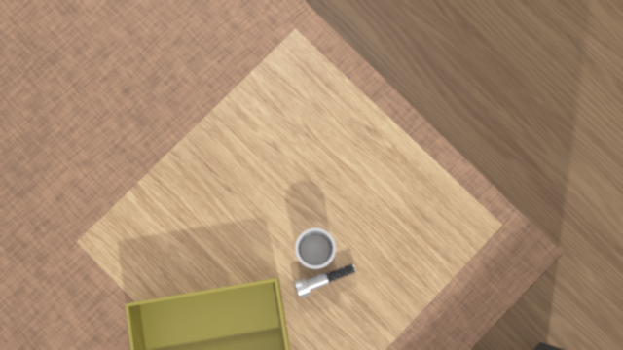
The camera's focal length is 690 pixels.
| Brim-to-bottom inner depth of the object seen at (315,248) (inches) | 2 |
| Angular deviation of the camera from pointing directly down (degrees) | 8 |
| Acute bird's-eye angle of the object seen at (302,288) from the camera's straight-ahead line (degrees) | 65 |
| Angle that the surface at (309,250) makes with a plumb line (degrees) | 90 |
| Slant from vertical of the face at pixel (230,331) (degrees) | 90 |
